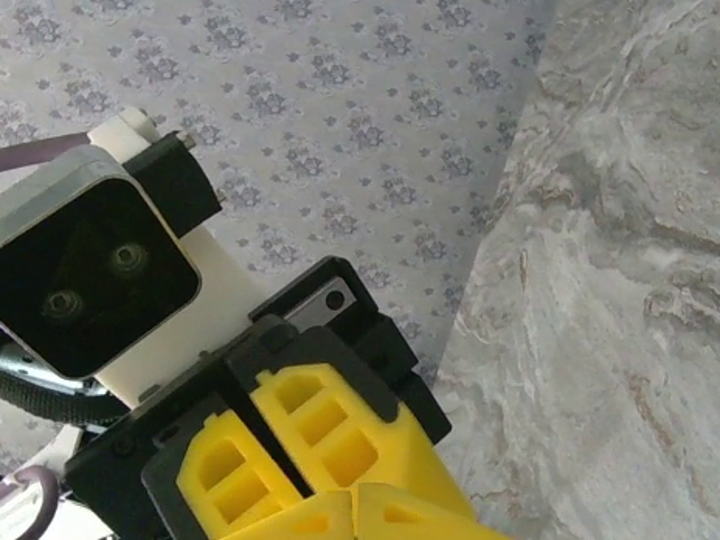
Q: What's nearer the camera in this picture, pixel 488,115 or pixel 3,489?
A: Pixel 3,489
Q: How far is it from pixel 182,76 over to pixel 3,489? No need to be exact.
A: Approximately 50 centimeters
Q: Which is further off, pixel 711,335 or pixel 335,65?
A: Pixel 335,65
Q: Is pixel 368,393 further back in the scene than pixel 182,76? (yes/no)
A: No
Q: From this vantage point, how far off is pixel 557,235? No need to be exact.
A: Approximately 60 centimeters
